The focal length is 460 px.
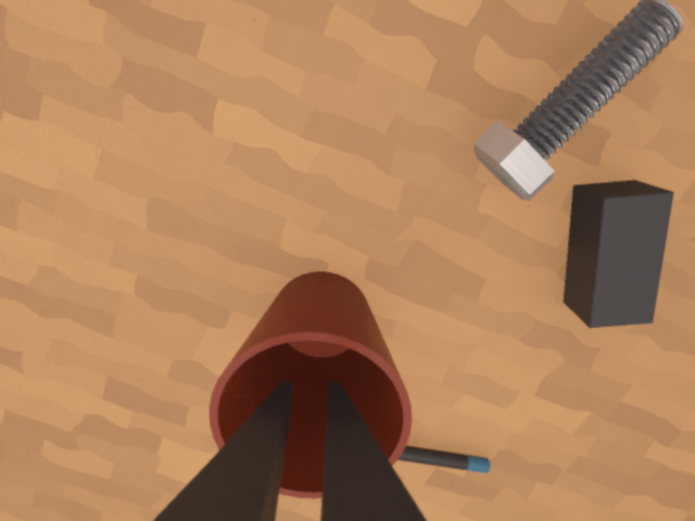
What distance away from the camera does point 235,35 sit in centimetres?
19.2

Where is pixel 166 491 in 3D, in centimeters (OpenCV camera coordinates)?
(-10.8, 13.8, 27.7)

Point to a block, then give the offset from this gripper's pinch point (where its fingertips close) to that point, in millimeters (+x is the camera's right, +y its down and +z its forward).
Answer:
(616, 252), offset (127, -47, 39)

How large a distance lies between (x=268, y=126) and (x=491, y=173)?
103 millimetres

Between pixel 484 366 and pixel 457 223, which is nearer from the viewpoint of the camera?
pixel 457 223

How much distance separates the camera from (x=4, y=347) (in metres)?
0.242

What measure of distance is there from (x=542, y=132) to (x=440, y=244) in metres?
0.067

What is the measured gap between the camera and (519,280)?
0.231 m

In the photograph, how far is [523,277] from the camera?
0.230m

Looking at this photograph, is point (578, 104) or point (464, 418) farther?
point (464, 418)

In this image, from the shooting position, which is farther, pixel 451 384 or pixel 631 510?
pixel 631 510

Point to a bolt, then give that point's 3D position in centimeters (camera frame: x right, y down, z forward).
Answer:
(577, 99), at (8.9, -6.2, 17.9)

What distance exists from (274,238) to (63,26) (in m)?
0.123

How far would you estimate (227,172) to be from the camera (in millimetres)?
211

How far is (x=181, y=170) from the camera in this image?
211 mm

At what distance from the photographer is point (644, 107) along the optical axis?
0.666ft

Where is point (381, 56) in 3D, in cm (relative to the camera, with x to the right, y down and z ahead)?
(1.4, -8.6, 19.5)

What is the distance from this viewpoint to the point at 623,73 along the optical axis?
0.175 meters

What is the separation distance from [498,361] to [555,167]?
0.342 feet

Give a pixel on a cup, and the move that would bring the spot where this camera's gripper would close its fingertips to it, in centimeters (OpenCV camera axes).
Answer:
(311, 372), offset (-0.6, 1.2, 7.3)
